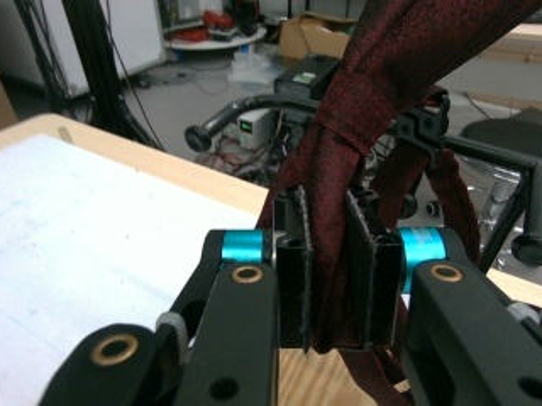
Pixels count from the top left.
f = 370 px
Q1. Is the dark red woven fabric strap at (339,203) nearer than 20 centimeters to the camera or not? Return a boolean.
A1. true

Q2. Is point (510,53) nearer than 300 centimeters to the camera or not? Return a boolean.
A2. true

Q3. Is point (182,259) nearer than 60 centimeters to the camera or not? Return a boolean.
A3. true

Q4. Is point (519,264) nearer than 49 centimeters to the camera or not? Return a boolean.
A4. false

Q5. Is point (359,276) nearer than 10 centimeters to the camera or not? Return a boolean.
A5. true

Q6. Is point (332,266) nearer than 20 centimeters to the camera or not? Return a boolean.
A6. true

